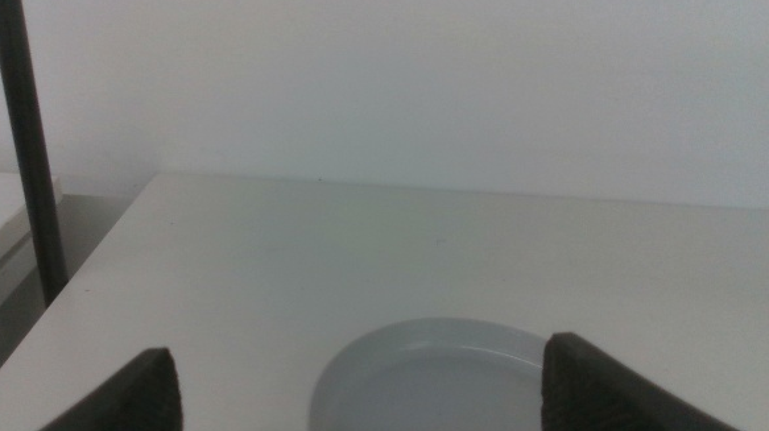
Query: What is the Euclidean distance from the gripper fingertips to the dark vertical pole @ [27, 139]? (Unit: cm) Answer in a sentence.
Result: Distance from the claw tips to the dark vertical pole @ [27, 139] is estimated at 35.9 cm.
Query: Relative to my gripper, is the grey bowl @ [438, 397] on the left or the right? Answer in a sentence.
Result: Aligning the TCP with the grey bowl @ [438, 397] requires a shift to the right.
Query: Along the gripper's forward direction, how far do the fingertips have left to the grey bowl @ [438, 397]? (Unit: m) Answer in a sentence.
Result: Along where the gripper points, the separation between its tips and the grey bowl @ [438, 397] is 0.197 m.
